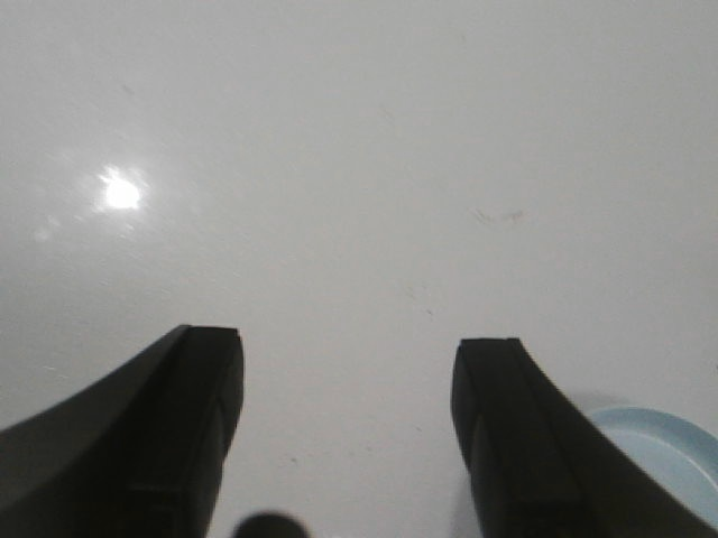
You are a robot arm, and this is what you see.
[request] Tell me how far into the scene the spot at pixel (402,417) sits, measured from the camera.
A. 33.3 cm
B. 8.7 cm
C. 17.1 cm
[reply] A.
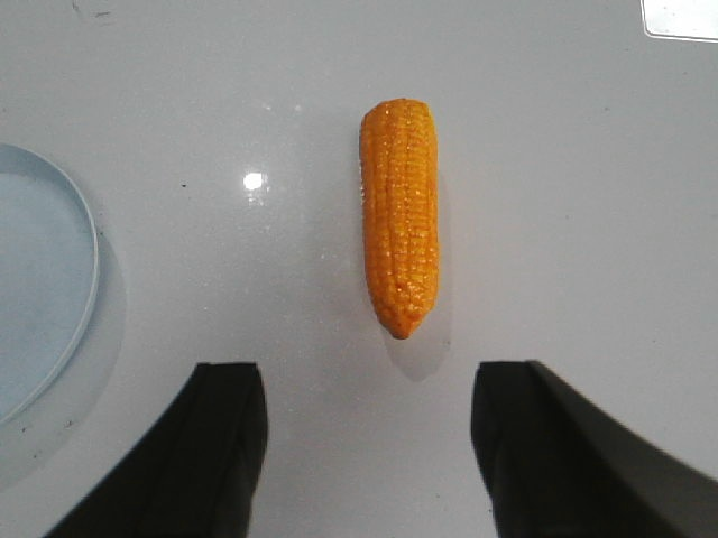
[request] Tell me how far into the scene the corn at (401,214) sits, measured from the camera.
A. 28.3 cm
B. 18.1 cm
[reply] A.
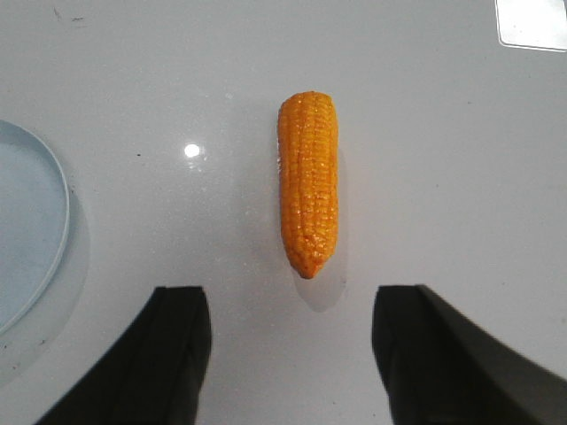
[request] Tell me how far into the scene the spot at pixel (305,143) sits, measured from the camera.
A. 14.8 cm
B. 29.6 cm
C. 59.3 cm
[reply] B.
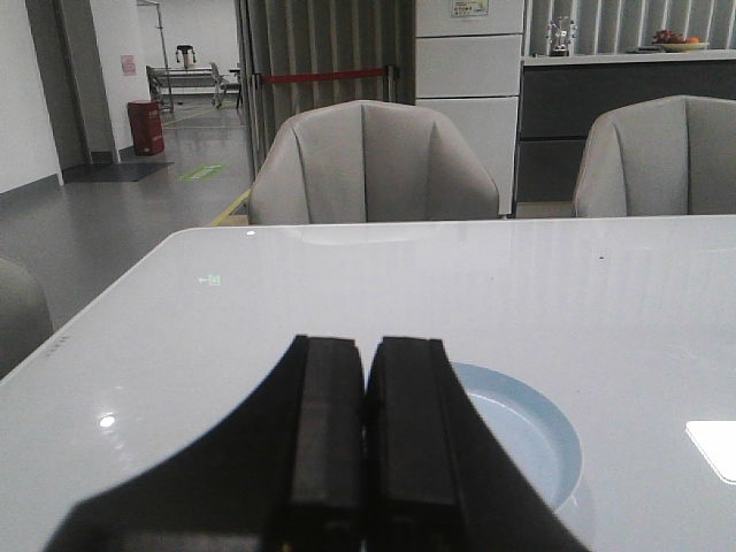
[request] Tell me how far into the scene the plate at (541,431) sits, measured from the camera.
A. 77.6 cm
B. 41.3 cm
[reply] B.
